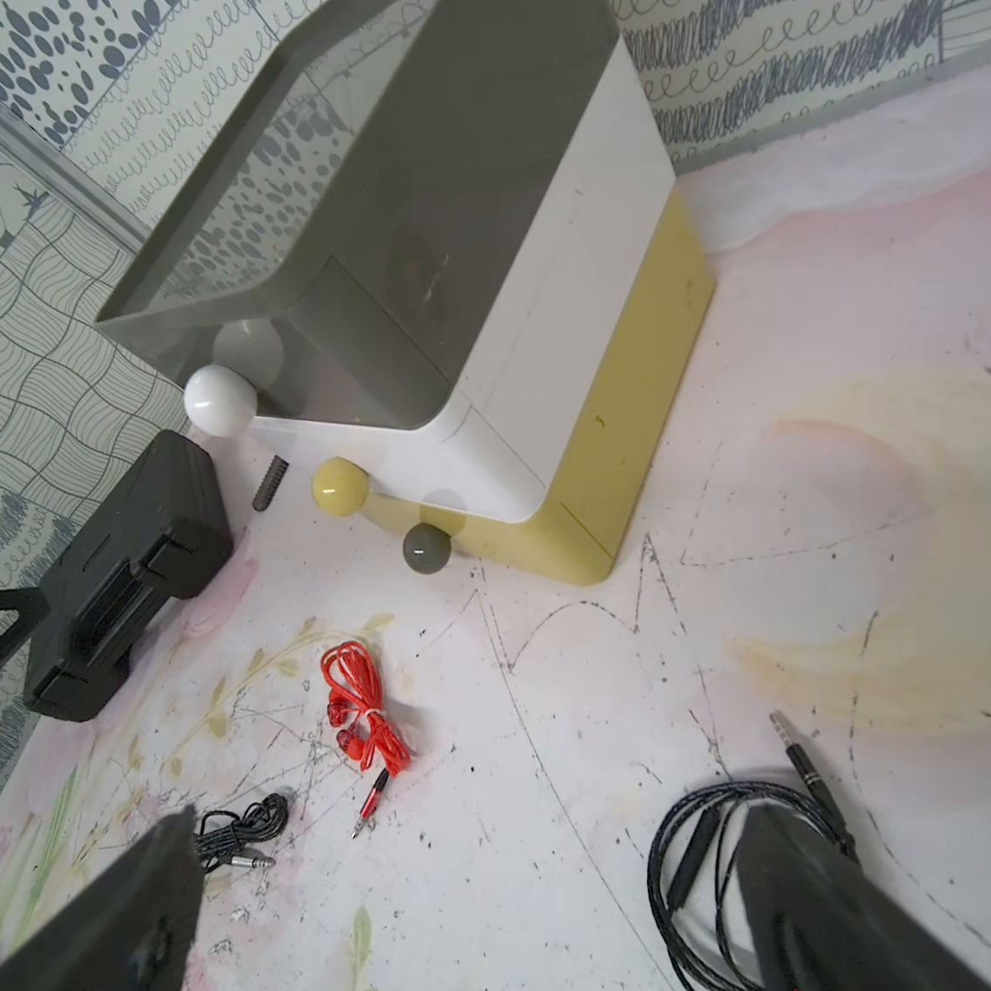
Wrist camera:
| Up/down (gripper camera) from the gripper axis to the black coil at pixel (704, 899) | down |
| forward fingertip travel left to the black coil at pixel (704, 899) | 7.5 centimeters |
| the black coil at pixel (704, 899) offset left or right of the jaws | 9.0 centimeters to the right |
